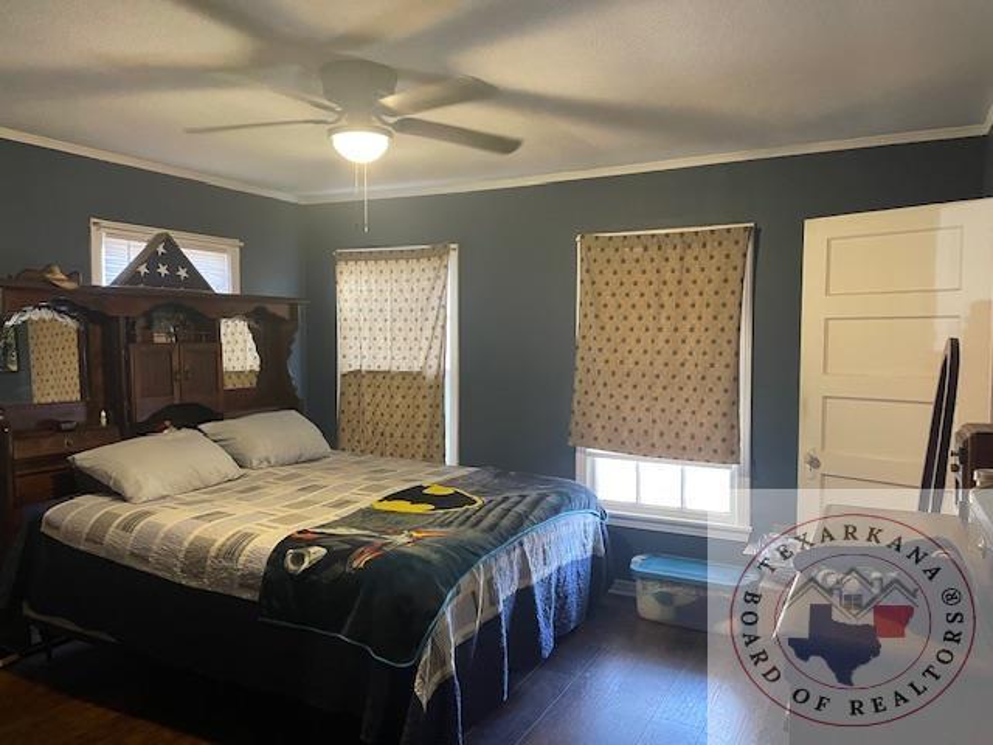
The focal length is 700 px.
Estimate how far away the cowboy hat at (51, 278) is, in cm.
331.2
